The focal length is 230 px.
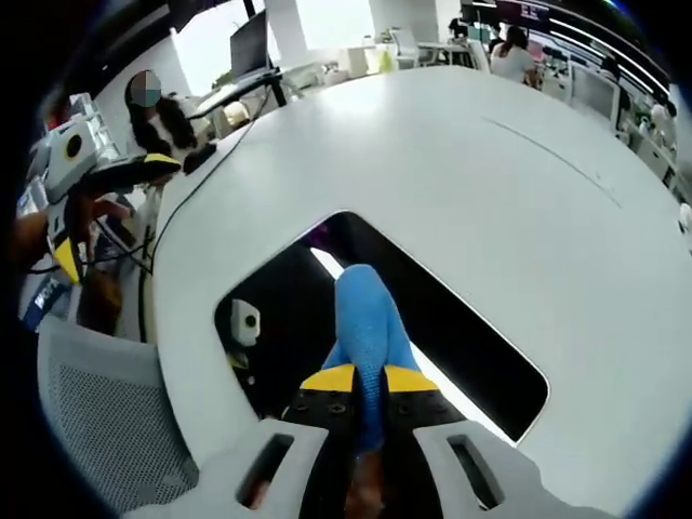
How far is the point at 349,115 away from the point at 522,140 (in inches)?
12.03

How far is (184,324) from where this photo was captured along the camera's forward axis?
174 millimetres

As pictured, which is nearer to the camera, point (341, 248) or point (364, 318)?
point (364, 318)

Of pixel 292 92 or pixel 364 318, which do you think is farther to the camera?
pixel 292 92

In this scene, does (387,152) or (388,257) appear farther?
(387,152)

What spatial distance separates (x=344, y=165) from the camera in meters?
0.256

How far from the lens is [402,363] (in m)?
0.111

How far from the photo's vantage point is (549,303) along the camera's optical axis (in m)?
0.129

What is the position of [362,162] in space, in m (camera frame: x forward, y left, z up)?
(0.253, -0.005, 0.121)

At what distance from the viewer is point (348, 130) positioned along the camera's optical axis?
31.5cm

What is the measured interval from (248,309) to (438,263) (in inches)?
6.05

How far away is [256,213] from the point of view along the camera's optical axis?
0.776 feet

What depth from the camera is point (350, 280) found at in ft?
0.449

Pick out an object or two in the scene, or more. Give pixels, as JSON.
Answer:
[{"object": "dark rectangular mirror", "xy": [454, 324]}]

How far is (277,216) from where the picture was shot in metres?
0.226

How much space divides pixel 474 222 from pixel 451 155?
0.376 feet

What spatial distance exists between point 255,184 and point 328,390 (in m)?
0.281

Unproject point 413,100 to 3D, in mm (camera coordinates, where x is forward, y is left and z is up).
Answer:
(373, -114, 340)
